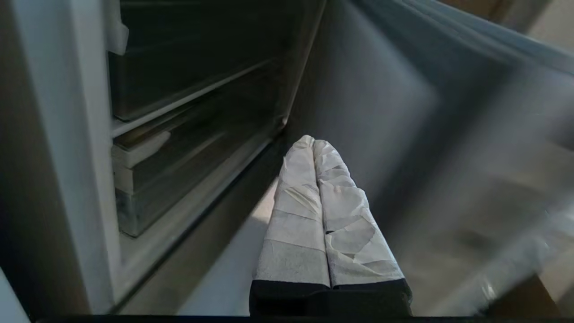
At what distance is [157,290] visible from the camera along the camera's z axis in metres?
0.386

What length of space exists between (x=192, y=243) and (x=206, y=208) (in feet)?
0.207

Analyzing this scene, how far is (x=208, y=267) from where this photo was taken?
427 millimetres

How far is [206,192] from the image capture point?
492 mm

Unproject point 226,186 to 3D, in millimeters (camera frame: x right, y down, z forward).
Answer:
(-103, 41, 532)

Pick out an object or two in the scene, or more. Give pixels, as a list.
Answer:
- see-through fridge drawer (148,188)

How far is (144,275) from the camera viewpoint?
1.260ft

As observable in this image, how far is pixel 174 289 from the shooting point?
1.288 feet

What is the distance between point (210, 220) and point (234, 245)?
0.197 ft

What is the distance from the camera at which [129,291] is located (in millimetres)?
366

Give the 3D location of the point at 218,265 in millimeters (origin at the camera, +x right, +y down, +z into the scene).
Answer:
(-95, 150, 434)

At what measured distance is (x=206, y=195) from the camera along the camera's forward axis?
19.33 inches

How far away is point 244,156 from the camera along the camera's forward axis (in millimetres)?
583
